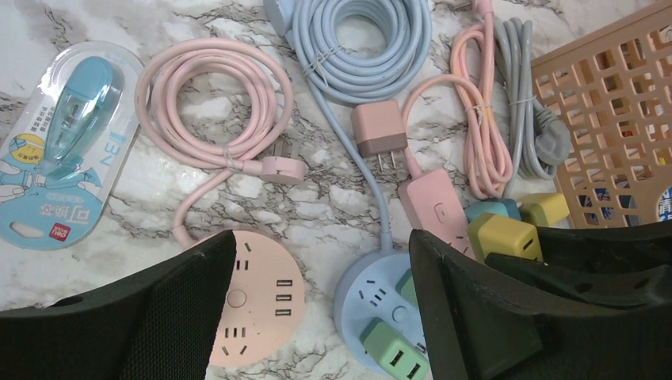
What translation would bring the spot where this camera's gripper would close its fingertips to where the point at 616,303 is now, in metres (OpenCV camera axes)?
(0.142, 0.035, 0.016)

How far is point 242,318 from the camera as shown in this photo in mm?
269

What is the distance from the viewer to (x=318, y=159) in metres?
0.314

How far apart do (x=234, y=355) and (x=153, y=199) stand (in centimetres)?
14.1

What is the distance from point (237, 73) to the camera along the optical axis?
282 mm

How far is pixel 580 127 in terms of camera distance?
0.327 m

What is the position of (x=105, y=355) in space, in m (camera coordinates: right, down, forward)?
(-0.044, 0.030, 0.064)

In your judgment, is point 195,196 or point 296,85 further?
point 296,85

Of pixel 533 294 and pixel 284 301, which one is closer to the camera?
pixel 533 294

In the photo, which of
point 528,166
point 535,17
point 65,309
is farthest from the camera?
point 535,17

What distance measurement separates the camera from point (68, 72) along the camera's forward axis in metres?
0.263

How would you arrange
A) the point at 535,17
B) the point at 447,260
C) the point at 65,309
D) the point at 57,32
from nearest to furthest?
1. the point at 65,309
2. the point at 447,260
3. the point at 57,32
4. the point at 535,17

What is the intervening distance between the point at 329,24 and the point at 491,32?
0.520 feet

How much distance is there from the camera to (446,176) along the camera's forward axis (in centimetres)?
31.5

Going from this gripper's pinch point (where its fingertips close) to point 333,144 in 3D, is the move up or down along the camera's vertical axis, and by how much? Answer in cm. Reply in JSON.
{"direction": "up", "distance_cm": 6.4}

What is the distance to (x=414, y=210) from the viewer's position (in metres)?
0.310

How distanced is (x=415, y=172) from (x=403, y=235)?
0.063 meters

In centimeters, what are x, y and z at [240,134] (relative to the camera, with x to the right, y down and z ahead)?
(-8.5, -5.2, 29.7)

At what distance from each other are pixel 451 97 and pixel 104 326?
1.135ft

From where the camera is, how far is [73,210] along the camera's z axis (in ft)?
0.864

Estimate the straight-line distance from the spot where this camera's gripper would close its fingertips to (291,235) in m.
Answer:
0.163

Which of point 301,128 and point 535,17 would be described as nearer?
point 301,128

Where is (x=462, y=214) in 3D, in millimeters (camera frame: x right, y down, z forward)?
(114, 19, 318)

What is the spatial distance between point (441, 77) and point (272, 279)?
0.242 metres

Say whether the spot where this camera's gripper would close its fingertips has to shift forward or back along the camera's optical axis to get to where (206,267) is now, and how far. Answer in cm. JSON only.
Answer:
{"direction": "back", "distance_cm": 3.5}

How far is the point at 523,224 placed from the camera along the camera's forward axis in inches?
9.73
